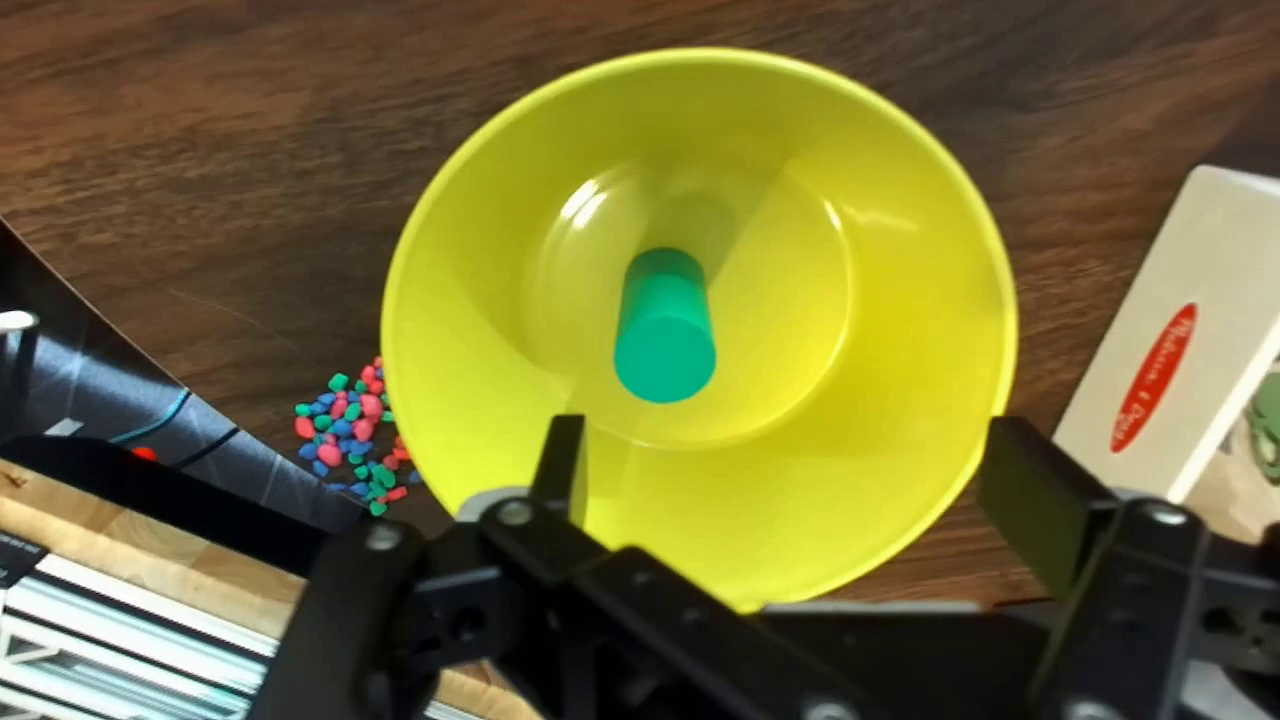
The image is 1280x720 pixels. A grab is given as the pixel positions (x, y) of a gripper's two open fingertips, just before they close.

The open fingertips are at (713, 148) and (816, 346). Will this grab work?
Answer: No

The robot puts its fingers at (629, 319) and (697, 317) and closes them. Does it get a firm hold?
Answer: No

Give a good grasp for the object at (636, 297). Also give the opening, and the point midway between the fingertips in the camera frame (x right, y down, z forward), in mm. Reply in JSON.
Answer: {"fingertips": [[584, 321], [743, 314]], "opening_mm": 47, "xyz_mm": [6, -13, 219]}

